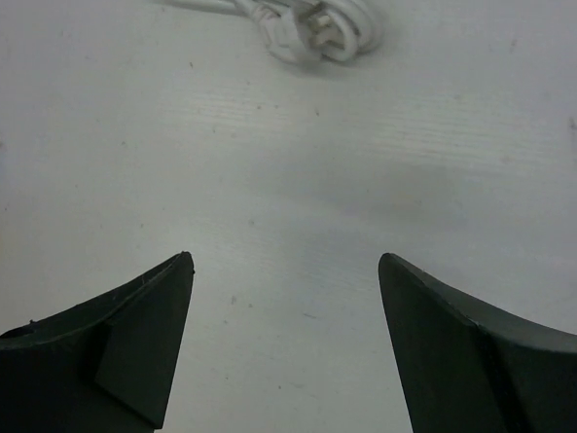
The z-distance from the camera to pixel (x=457, y=172) is 9.5 in.
Between pixel (x=181, y=294) and pixel (x=219, y=202), the object deeper in the scene is pixel (x=219, y=202).
In this image, the depth of pixel (x=200, y=281) is roughly 12.2 in.
Looking through the camera, pixel (x=449, y=98) is about 9.4 in away.
Depth comparison of pixel (x=255, y=390) and pixel (x=485, y=212): the farther is pixel (x=255, y=390).
